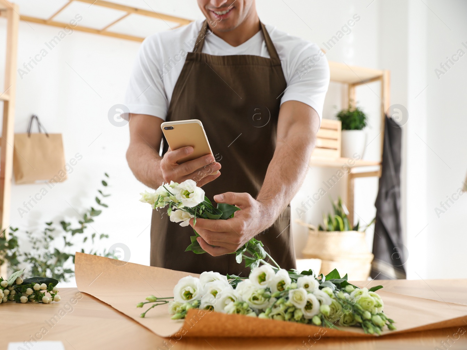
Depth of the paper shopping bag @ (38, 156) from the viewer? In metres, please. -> It's 2.84 m away.
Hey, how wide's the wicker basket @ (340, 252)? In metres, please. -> Best guess: 0.34 m.
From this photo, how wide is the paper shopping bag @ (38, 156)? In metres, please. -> Probably around 0.23 m.
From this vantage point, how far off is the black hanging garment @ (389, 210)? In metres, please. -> Estimated at 3.28 m.
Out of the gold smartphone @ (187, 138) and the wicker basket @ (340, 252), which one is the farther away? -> That would be the wicker basket.
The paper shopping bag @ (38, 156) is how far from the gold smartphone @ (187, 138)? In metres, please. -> It's about 1.55 m.
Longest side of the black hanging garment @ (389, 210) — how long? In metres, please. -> Around 0.84 m long.
